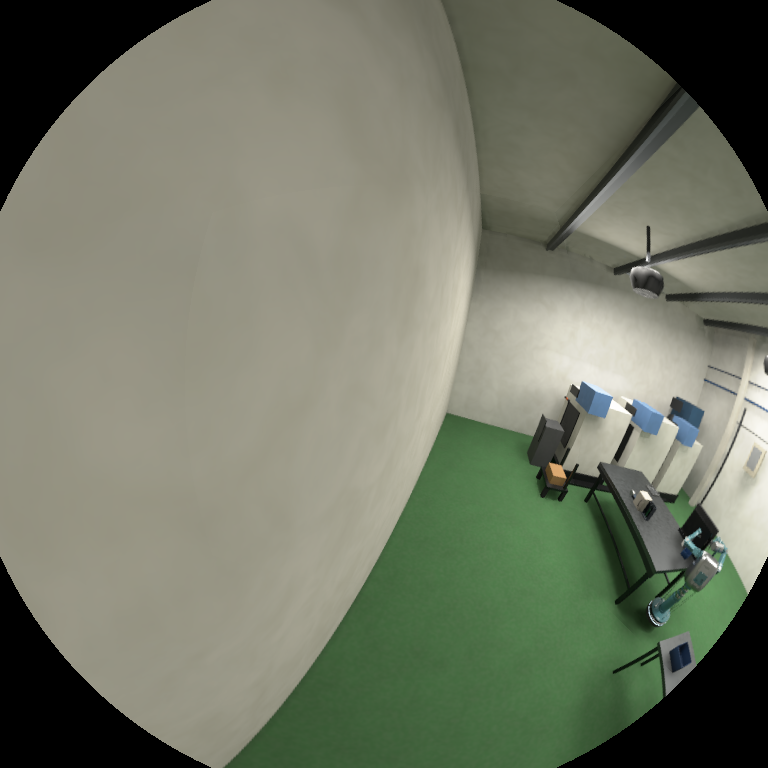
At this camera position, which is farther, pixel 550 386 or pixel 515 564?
pixel 550 386

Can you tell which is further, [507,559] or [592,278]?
[592,278]

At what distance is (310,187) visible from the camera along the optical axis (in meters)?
0.341

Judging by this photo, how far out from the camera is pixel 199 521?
29.4cm

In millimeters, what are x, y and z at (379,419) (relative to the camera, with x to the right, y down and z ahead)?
(-19, 153, 1083)

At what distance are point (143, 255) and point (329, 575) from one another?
1359 millimetres

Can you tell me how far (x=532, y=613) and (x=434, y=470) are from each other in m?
2.934

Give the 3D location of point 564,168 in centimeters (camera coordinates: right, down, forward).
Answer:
(227.7, -271.9, 176.9)

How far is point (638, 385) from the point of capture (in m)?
4.460

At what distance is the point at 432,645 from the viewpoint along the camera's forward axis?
56.69 inches

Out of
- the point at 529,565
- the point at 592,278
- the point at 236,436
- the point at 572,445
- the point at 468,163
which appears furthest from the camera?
the point at 592,278

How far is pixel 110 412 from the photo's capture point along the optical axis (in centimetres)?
15.7

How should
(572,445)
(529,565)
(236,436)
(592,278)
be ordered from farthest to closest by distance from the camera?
1. (592,278)
2. (572,445)
3. (529,565)
4. (236,436)

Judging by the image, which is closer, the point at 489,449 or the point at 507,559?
the point at 507,559

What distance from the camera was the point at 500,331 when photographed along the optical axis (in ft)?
18.903

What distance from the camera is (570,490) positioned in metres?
3.832

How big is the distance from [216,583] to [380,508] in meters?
1.469

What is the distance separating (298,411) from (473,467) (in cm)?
466.0

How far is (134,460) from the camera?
0.621 ft

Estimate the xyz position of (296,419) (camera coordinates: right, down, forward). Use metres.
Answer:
(-0.187, 0.076, 0.517)

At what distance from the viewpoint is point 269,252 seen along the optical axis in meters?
0.325

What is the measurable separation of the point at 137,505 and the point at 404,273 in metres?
1.004

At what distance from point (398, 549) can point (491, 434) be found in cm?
419.6
